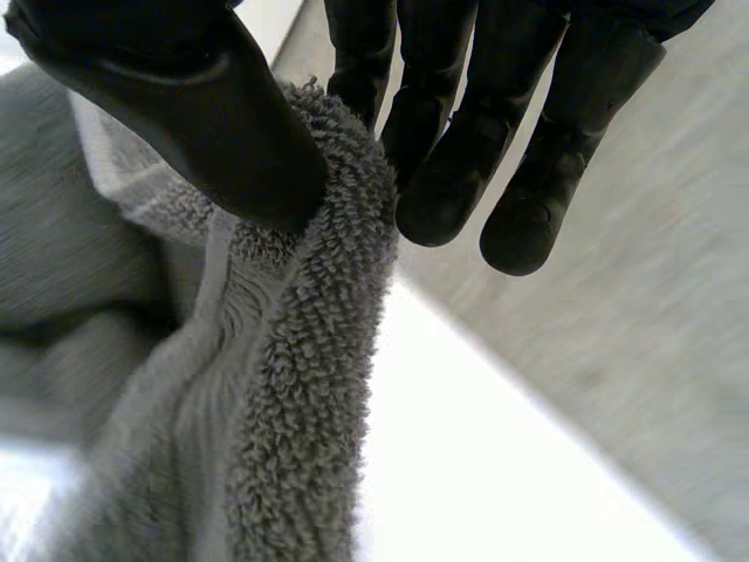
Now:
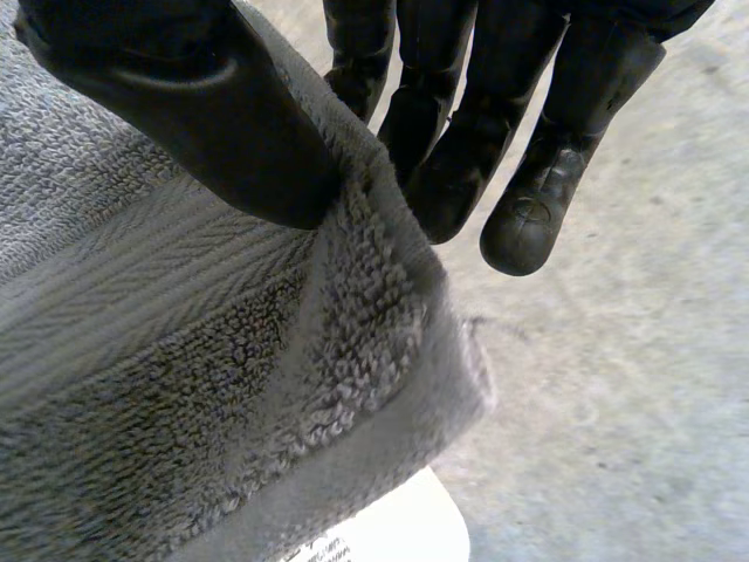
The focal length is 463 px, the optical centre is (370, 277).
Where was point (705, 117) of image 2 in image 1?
out of view
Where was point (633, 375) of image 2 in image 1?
out of view
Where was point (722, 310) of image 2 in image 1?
out of view
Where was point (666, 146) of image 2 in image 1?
out of view
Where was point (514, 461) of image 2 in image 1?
out of view
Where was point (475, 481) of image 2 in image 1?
out of view
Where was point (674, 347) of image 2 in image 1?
out of view
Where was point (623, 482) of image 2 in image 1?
out of view
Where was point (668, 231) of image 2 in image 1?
out of view
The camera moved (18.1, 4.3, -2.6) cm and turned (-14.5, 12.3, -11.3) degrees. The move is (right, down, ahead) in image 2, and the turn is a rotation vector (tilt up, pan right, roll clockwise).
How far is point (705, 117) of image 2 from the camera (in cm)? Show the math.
Match in image 1: out of view, so can't triangulate
Depth by eye ≈ 50.0 cm
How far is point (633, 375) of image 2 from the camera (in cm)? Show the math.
Match in image 1: out of view, so can't triangulate
Depth by eye ≈ 56.5 cm
